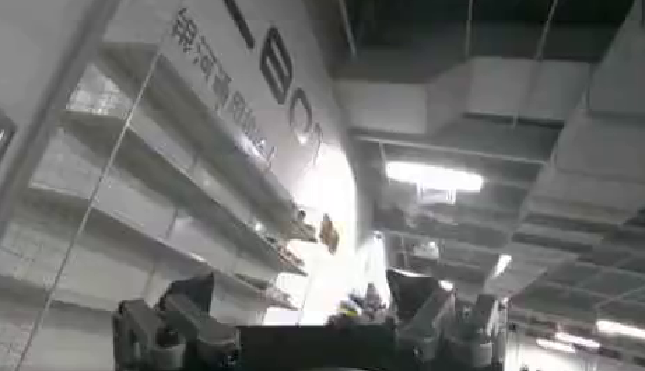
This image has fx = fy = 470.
Please report the distance between the lens and the spot at x=349, y=81. [m]
=> About 5.30 m from the camera.
Checking: how far is the white wall at x=252, y=49 from my camera right now? [m]
=> 3.35 m from the camera.
In this photo, does the shelves at x=153, y=172 lie less than 1 m from the point the shot was taken from? Reply YES or NO.
=> NO
Could you estimate how far the spot at x=525, y=10 is from the camera? [m]
=> Somewhere near 4.60 m.
Where along the depth axis is the spot at x=458, y=109, counting from the camera? [m]
=> About 5.87 m from the camera.
Which is nearer in depth, the spot at x=448, y=62 or the spot at x=372, y=157?
=> Should be the spot at x=448, y=62.
How far off is the spot at x=44, y=132 from whoever took this picture? [m]
=> It's about 1.71 m away.
Estimate how far from the lens the spot at x=428, y=56 is. [m]
=> Close to 5.10 m.
